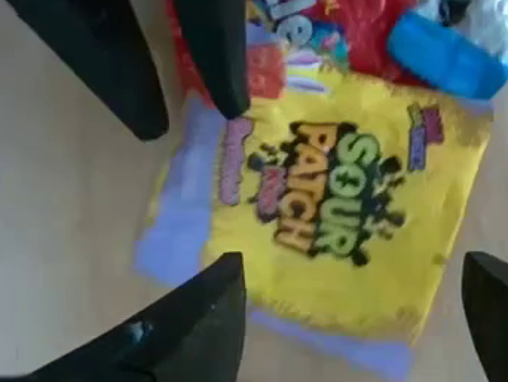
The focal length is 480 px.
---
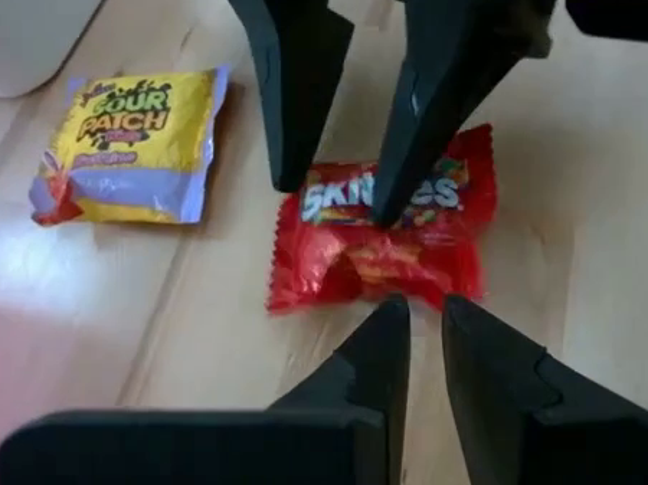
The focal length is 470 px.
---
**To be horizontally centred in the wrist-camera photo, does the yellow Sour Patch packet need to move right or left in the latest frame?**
right

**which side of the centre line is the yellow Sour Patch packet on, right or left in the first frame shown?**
right

